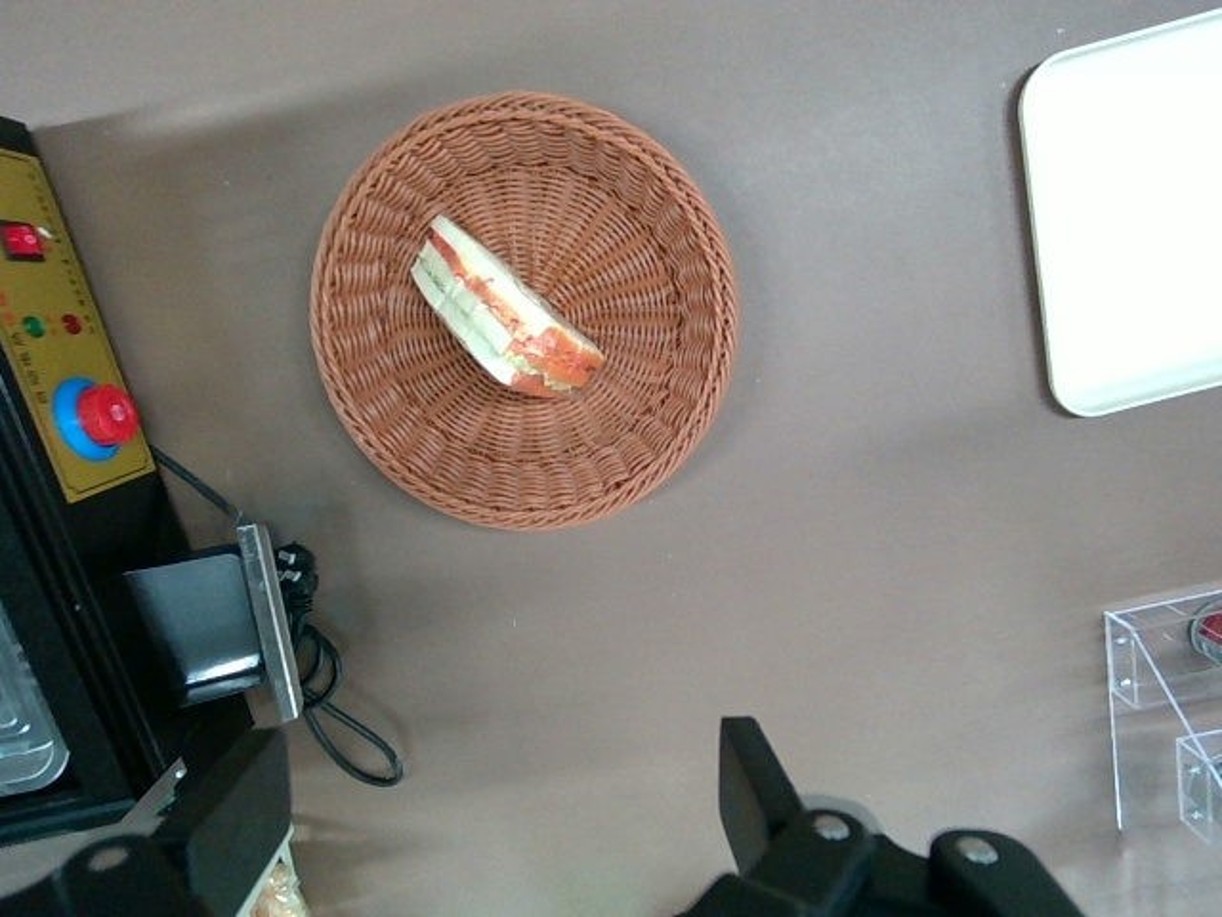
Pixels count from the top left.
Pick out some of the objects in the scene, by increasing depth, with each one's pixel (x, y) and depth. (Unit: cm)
1. sandwich: [510, 329], 44.2 cm
2. black yellow oven: [88, 719], 45.4 cm
3. brown wicker basket: [592, 213], 52.9 cm
4. white tray: [1121, 136], 53.3 cm
5. clear acrylic stand: [1165, 696], 64.1 cm

